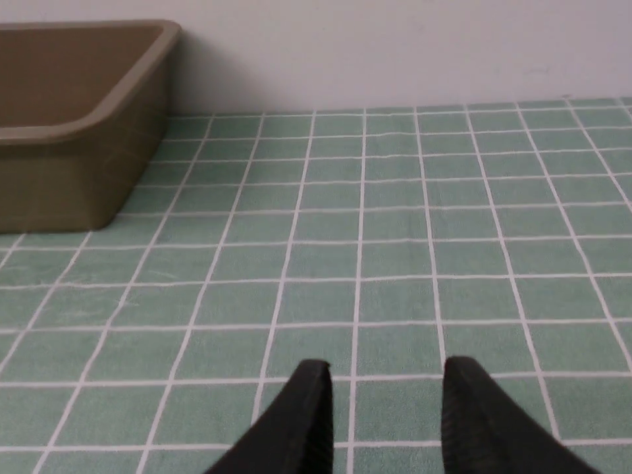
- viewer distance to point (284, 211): 18 inches
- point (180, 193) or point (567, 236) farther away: point (180, 193)
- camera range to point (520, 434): 3 inches
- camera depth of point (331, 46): 22 inches
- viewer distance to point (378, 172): 19 inches
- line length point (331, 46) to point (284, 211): 7 inches
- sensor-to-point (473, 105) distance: 23 inches
